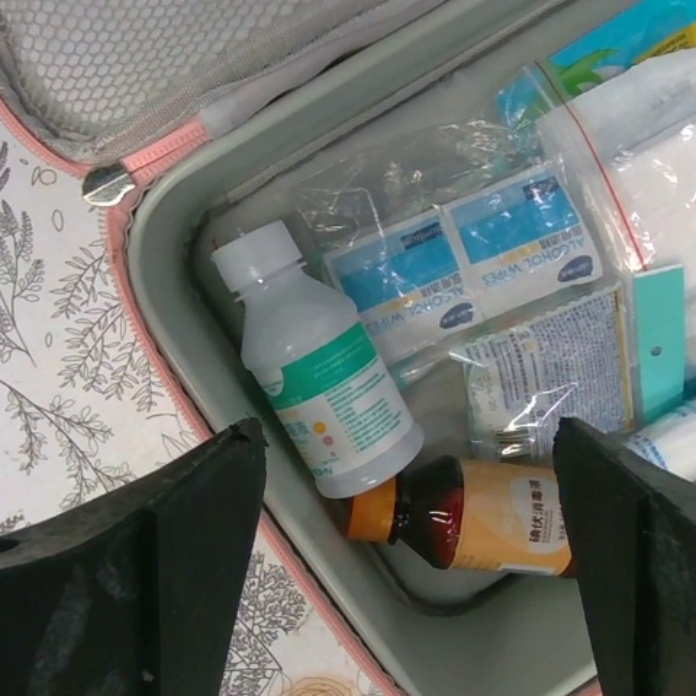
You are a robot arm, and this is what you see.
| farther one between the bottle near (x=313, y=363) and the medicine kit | The bottle |
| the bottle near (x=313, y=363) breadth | 4.2 cm |
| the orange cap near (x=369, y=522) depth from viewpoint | 23.8 cm |
